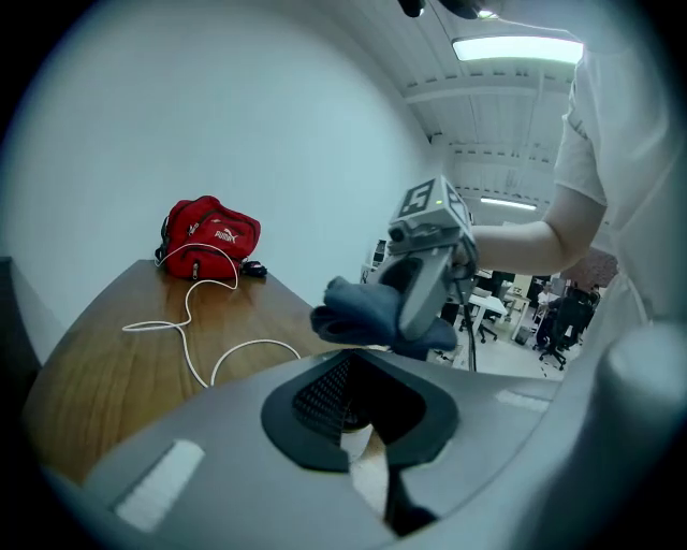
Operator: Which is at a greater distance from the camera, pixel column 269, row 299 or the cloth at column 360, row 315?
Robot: pixel column 269, row 299
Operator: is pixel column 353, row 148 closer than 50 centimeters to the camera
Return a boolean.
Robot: False
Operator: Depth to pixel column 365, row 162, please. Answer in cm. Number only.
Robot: 118.5
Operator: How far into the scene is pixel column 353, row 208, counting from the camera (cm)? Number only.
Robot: 124.4
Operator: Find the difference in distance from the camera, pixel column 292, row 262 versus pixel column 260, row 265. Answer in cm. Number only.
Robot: 36.9
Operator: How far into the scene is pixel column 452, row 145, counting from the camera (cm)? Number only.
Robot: 205.5
